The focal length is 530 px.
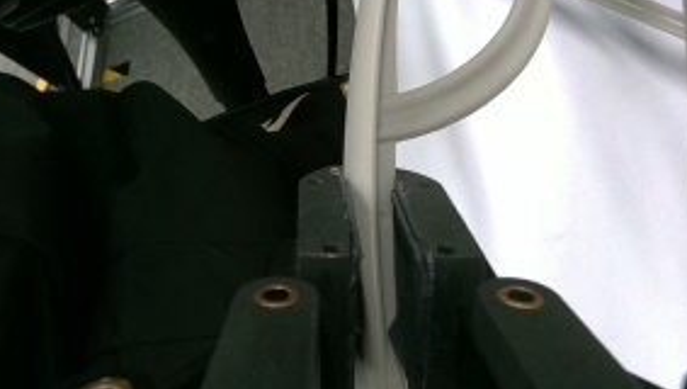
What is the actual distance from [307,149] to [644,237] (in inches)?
9.75

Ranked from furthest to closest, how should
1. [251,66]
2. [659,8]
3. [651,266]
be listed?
[251,66] > [659,8] > [651,266]

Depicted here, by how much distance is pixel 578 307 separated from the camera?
21.7 centimetres

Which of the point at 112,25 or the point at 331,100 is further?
the point at 112,25

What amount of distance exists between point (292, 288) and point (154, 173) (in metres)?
0.29

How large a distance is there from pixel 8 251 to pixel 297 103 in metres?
0.27

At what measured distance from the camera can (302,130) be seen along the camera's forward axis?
424 mm

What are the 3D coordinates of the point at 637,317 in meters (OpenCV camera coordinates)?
(0.113, 0.047, 0.209)

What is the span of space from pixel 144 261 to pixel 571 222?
0.22m

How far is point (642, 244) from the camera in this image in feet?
0.72

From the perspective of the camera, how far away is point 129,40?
1.55 metres

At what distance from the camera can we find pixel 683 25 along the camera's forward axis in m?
0.25

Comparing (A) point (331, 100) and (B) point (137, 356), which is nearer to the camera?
(B) point (137, 356)

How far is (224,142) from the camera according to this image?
14.75 inches

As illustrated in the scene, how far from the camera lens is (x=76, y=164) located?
320mm

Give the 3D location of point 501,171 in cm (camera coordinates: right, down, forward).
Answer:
(7.3, -1.1, 25.0)

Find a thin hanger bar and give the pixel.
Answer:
(370, 108)

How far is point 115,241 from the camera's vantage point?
30.3cm
